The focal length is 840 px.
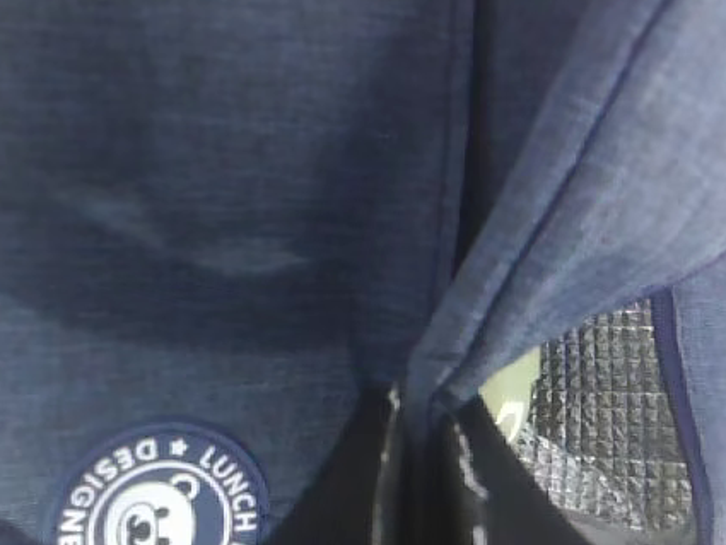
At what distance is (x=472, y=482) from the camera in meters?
0.091

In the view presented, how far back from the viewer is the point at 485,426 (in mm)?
104

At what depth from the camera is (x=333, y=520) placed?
0.084 metres

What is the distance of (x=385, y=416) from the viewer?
0.350 feet

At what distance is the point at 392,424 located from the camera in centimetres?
10.5

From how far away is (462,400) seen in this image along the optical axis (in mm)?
107

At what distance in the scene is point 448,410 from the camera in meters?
0.107

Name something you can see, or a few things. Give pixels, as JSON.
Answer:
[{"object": "round white bear logo", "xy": [156, 520]}]

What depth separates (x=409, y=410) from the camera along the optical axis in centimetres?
10.6
